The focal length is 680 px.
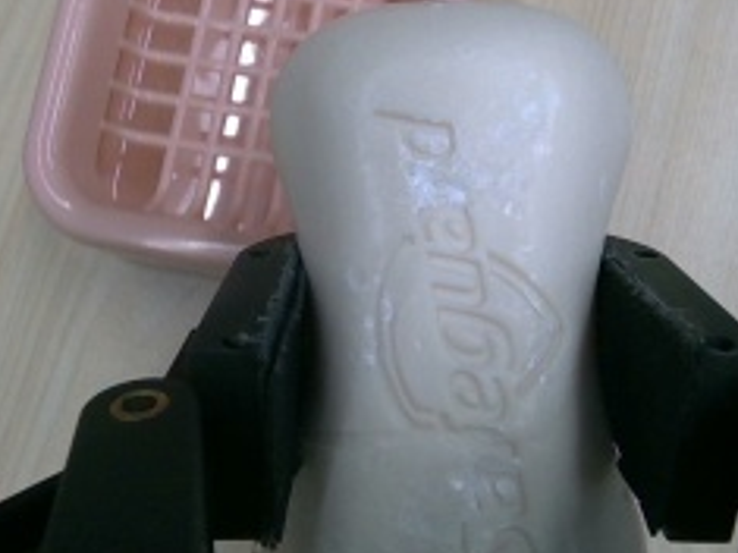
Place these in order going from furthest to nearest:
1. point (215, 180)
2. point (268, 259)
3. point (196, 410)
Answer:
point (215, 180), point (268, 259), point (196, 410)

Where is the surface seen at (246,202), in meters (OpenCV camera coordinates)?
(-0.027, -0.016, 0.152)

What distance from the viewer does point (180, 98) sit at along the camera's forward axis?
0.507 ft

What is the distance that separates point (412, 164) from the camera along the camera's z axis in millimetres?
73

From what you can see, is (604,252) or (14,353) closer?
(604,252)

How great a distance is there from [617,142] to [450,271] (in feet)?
0.089

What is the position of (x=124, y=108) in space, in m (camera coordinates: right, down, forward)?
(-0.055, -0.038, 0.154)

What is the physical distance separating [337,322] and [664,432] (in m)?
0.036

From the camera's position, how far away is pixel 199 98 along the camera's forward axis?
15.5 centimetres

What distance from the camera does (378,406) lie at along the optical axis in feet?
0.235

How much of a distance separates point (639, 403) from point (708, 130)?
0.114 metres

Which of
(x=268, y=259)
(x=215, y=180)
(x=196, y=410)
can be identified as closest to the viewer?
(x=196, y=410)

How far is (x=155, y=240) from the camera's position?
0.137 m

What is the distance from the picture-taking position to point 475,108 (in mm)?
74

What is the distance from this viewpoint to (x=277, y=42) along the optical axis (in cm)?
15.7

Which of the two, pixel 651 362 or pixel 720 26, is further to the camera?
pixel 720 26

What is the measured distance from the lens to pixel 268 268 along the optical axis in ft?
0.276

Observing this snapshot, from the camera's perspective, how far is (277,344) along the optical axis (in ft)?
0.241

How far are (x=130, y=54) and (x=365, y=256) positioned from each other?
0.108 m

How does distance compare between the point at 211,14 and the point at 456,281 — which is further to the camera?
the point at 211,14

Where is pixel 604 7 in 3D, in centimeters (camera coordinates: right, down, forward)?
(5.9, -6.8, 16.7)
